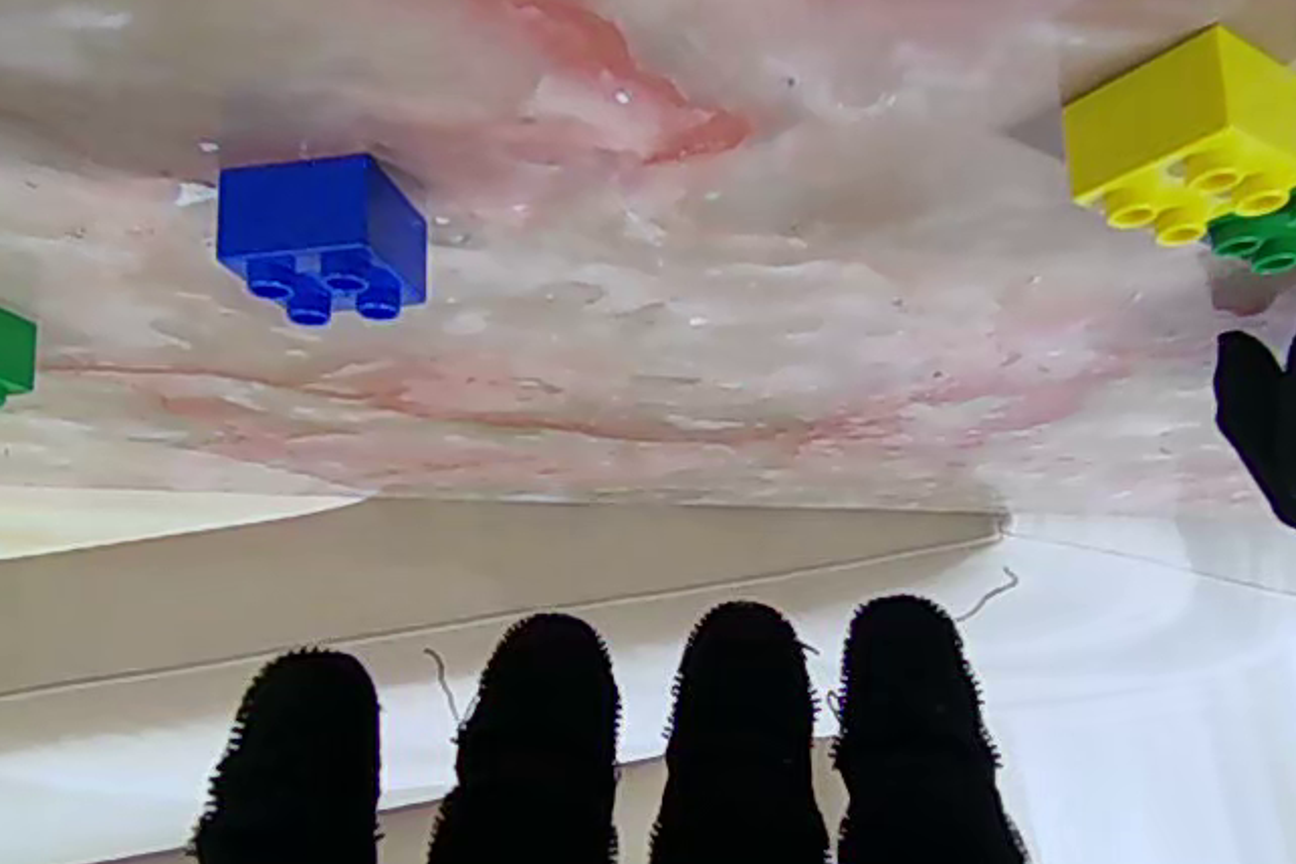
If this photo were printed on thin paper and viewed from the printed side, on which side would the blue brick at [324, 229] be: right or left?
Left.
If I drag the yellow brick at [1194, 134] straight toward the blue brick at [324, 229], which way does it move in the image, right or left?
Left.
